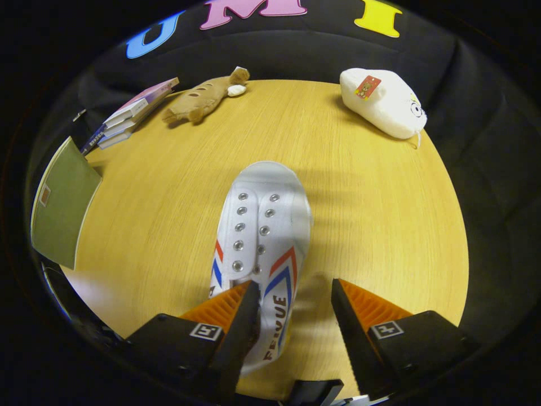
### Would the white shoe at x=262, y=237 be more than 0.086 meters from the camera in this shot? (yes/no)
yes

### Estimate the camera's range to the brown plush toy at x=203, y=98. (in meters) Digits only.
0.327

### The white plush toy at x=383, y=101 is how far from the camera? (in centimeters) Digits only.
21.5

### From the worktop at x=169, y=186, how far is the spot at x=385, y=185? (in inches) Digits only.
12.5

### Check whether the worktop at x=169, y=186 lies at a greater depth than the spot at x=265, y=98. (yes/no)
no

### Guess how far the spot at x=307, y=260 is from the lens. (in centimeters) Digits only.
17.5

